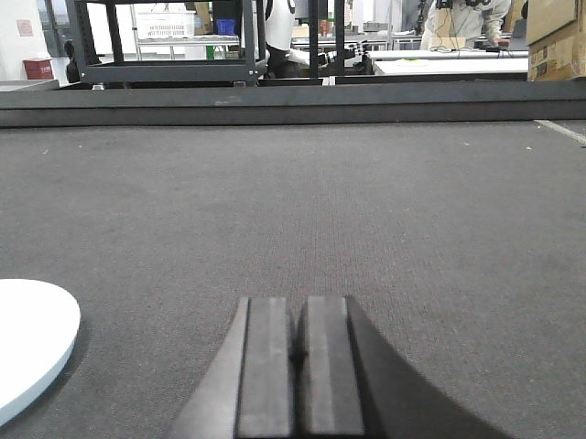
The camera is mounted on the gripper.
For this image, determine the depth of the surface at (551, 252). Write numbers in words.

seventeen inches

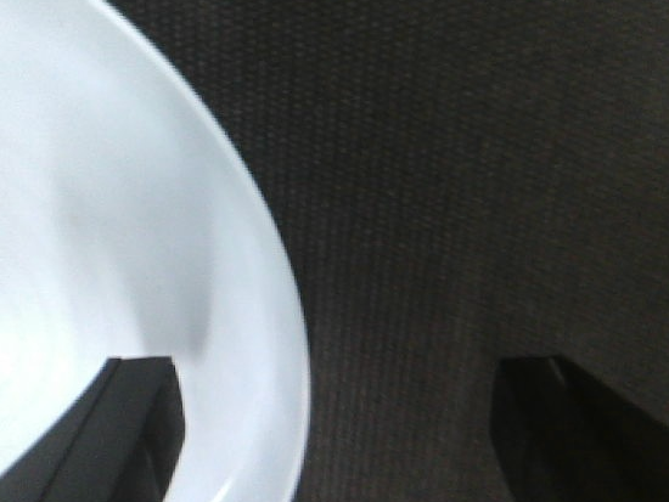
For this image, determine the depth of the surface at (7, 22). Write numbers in words.

four inches

